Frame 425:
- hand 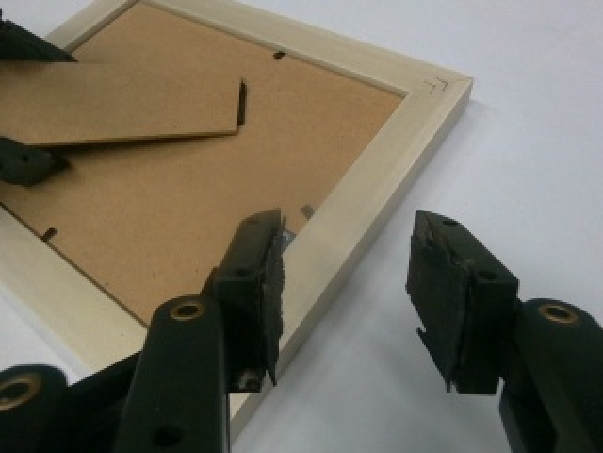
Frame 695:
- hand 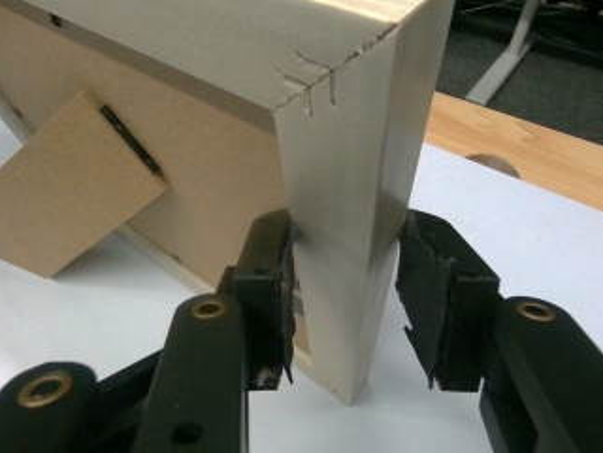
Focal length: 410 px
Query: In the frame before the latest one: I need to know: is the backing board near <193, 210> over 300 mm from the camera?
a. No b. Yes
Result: a
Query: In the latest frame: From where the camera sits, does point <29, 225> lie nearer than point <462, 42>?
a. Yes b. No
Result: a
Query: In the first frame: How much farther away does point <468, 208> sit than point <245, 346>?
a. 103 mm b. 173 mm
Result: a
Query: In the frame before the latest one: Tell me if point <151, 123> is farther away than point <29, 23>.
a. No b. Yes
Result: a
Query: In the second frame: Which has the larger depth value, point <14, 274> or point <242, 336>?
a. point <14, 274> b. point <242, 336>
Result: a
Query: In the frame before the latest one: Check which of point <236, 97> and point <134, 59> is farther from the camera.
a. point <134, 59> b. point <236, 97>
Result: a
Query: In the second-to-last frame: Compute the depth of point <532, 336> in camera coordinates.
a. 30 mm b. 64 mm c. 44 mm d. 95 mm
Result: b
